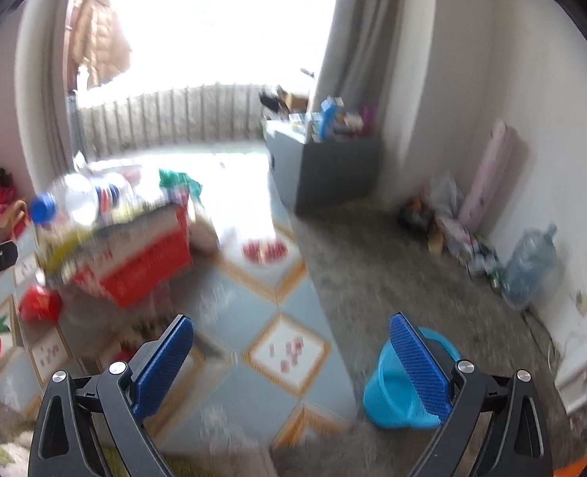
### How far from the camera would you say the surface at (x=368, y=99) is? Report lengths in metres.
1.33

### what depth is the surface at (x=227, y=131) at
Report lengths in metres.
2.21

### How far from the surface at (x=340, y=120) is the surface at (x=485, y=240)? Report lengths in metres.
1.19

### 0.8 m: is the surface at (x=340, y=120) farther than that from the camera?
Yes.

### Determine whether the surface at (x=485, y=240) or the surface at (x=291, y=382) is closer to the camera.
surface at (x=291, y=382)

